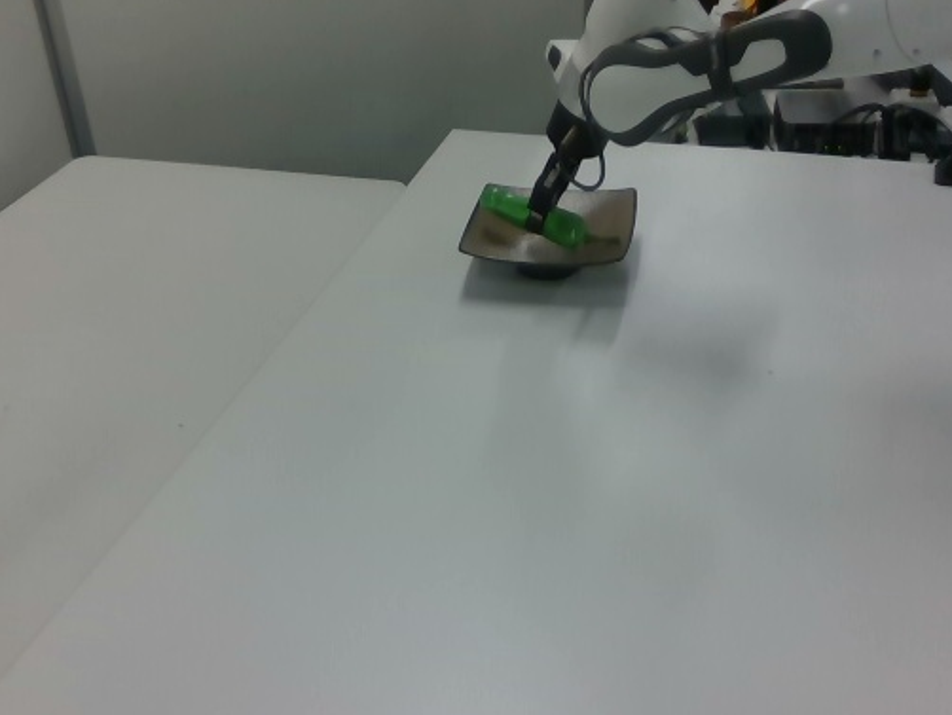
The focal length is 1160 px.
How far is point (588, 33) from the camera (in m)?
1.27
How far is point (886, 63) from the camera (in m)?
1.04
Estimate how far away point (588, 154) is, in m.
1.37
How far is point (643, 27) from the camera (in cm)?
122.8
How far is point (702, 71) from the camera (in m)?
1.11
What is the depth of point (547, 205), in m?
1.41
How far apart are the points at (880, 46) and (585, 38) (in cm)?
34.8
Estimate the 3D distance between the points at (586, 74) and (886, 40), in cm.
35.0
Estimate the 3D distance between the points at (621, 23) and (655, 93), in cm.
13.3
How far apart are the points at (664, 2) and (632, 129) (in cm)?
14.7
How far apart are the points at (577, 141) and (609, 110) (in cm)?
17.7
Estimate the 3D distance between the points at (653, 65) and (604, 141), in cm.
22.5
